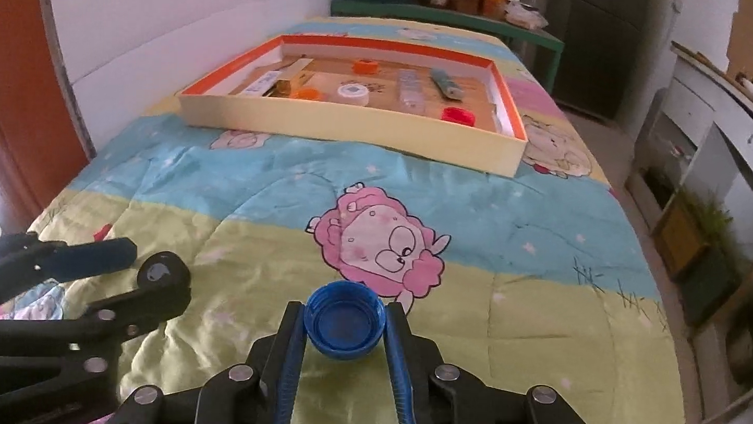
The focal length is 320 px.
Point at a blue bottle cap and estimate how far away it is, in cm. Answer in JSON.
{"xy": [344, 326], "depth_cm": 12.0}
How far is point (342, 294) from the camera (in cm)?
12.6
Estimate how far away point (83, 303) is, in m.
0.139
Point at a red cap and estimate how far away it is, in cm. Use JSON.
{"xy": [459, 114], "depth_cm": 27.0}
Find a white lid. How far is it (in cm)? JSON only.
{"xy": [353, 94], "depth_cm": 28.1}
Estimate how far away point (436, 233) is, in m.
0.181
